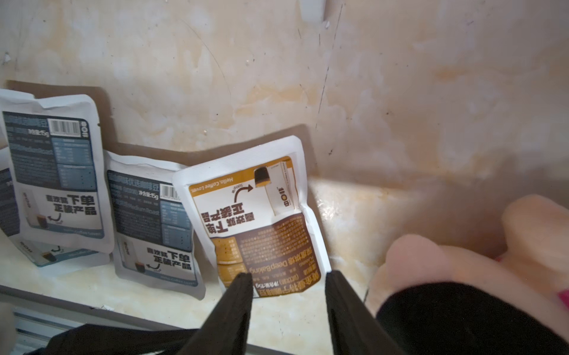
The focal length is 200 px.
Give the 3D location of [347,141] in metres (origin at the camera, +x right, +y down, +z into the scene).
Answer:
(0.043, -0.021, 0.138)

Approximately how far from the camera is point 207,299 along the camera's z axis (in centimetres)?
20.5

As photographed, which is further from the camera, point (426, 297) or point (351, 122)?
point (351, 122)

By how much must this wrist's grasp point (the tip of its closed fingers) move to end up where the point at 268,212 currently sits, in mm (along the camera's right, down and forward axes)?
(-13, -25, 46)

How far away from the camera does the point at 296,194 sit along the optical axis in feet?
0.467

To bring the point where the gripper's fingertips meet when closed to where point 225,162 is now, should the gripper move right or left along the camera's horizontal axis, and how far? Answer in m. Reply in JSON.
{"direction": "left", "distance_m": 0.044}

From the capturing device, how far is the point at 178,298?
212 millimetres

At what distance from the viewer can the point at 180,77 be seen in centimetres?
14.4

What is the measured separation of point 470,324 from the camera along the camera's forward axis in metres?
0.082

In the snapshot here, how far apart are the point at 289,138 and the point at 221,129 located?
0.053m

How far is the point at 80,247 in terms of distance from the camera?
0.185 m

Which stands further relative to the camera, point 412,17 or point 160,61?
point 160,61

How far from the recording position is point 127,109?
160 millimetres

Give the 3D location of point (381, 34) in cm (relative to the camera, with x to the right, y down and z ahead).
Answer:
(5.6, -7.8, 11.8)

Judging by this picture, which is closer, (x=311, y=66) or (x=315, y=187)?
(x=311, y=66)

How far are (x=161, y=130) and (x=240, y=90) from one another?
0.245 ft

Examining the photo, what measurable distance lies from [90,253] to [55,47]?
0.578ft

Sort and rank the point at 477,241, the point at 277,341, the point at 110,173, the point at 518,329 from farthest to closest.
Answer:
1. the point at 277,341
2. the point at 110,173
3. the point at 477,241
4. the point at 518,329

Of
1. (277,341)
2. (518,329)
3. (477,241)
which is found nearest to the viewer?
(518,329)

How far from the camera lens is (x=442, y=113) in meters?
0.124

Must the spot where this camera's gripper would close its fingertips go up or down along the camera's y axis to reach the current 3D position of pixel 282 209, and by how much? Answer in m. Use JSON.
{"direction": "up", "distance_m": 0.028}

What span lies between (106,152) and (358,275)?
232 mm

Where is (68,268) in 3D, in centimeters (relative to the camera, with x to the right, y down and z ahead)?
(-23.3, 9.4, 21.3)

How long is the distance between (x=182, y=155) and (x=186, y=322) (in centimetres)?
17.8

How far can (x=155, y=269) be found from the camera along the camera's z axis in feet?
0.622

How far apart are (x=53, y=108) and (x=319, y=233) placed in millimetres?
223

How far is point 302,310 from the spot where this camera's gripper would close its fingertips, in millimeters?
115
